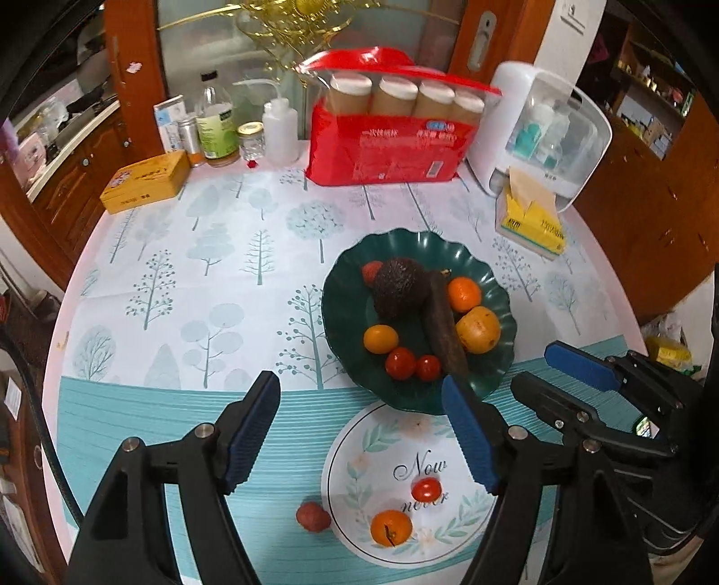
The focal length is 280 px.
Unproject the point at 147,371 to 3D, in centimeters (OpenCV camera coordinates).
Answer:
(-24.7, 7.7, 24.9)

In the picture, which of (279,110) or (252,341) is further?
(279,110)

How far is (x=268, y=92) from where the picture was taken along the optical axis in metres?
0.350

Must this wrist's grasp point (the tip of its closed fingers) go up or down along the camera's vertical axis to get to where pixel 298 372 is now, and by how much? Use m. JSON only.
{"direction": "down", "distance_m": 0.036}

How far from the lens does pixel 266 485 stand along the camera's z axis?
0.216 m

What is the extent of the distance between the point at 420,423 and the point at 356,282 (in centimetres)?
17.5

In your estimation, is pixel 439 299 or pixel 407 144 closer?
pixel 439 299

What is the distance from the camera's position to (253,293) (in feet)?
1.037

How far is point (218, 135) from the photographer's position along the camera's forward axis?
14.88 inches

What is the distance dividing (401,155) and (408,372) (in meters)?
0.327

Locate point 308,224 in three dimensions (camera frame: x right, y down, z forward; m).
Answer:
(-0.071, -0.115, 0.381)

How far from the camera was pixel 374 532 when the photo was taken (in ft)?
0.608

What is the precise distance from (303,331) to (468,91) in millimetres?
436

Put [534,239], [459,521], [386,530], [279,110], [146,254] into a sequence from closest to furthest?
[386,530]
[459,521]
[146,254]
[279,110]
[534,239]

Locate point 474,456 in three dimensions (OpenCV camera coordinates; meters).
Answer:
(0.036, 0.047, 0.072)

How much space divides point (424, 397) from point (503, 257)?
0.274 metres

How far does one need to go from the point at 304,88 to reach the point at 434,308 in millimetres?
515

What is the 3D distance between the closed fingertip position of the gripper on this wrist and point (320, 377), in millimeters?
158

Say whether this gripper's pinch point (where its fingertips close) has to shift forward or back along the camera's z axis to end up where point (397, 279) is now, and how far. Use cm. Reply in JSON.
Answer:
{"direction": "forward", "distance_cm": 14.8}

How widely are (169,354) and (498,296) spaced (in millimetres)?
414

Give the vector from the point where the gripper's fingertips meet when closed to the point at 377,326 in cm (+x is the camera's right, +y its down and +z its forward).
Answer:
(2.0, -1.3, 14.9)

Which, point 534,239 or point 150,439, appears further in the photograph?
point 534,239

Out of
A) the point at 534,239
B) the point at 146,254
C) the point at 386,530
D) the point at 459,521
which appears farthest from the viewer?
the point at 534,239

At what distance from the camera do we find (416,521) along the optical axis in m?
0.212

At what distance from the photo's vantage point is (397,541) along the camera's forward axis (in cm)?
17.8

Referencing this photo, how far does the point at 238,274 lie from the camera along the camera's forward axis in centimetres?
32.7

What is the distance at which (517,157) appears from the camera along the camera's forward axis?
0.379 metres
